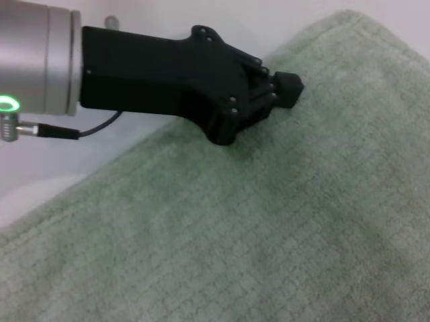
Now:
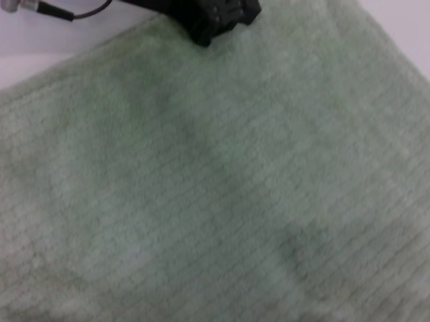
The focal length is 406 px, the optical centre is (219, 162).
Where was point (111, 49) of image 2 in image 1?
[119, 166]
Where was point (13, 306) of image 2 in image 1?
out of view
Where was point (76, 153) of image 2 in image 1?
[69, 302]
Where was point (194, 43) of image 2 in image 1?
[214, 144]
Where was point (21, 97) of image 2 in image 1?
[18, 236]
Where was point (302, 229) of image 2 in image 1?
out of view
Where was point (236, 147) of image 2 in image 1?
[268, 280]
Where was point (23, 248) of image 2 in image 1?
out of view
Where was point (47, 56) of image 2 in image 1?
[55, 183]
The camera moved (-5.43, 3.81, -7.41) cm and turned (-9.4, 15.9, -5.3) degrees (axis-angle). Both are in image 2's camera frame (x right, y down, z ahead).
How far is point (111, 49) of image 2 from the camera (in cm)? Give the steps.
Same point in image 1: (119, 166)
Lens distortion: small
Without the rotation = (119, 166) rotated by (9.4, -15.9, 5.3) degrees = (-12, 79)
Shift in x = -12 - 111 = -123 px
Pixels from centre = -12 - 219 = -231 px
Depth = (focal length × move right - pixels from centre × move ahead) / shift = (406 × (-5.43) - (-231) × (-7.41)) / (-123) = (-2204.58 - 1711.71) / (-123) = -3916.29 / (-123) = 31.8 cm
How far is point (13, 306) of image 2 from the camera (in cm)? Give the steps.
Same point in image 1: out of view, so can't triangulate
Depth ≈ 25.3 cm
